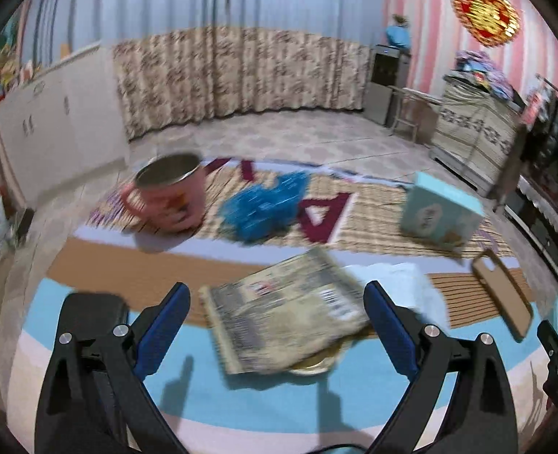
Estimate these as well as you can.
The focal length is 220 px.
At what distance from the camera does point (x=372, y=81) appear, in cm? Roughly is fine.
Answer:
218 centimetres
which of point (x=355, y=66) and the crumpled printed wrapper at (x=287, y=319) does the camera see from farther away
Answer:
Point (x=355, y=66)
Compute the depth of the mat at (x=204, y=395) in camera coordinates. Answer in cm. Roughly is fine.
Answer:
12 centimetres
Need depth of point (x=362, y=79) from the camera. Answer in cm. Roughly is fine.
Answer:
227 centimetres
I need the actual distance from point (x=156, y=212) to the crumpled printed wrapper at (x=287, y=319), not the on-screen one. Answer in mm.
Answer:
159 millimetres
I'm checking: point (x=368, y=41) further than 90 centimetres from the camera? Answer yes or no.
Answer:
Yes
